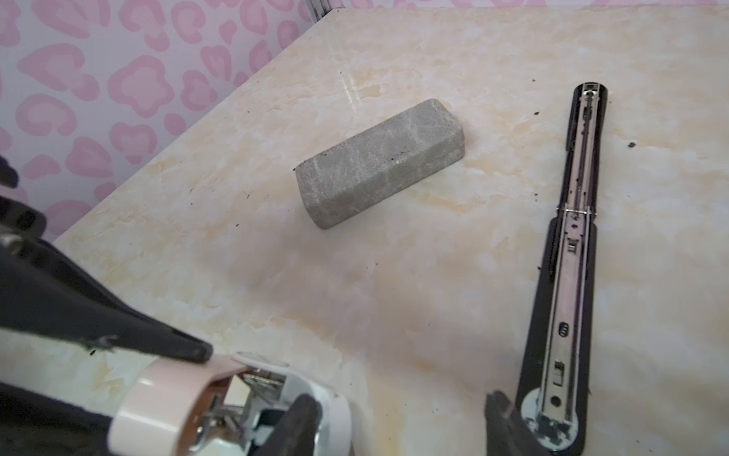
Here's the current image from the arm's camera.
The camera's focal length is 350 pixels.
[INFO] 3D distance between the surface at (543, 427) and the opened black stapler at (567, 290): 72 mm
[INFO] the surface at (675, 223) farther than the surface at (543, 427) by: 45 mm
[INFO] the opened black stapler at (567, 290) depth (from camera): 199 mm
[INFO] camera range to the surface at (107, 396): 308 mm
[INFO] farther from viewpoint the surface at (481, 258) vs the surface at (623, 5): the surface at (623, 5)
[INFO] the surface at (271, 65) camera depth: 612 mm
